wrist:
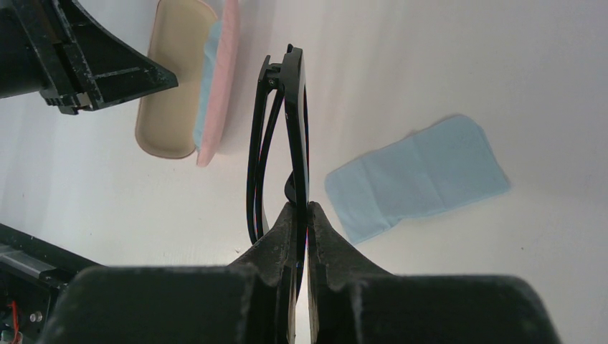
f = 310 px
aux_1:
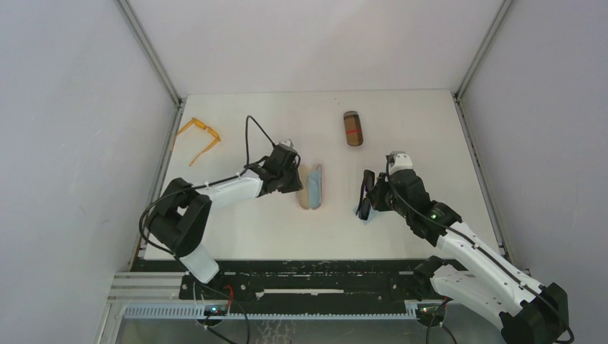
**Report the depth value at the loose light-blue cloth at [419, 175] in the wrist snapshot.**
0.255 meters

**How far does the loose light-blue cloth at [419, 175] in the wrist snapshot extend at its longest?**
0.135 meters

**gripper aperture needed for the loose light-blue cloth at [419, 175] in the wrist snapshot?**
0.067 meters

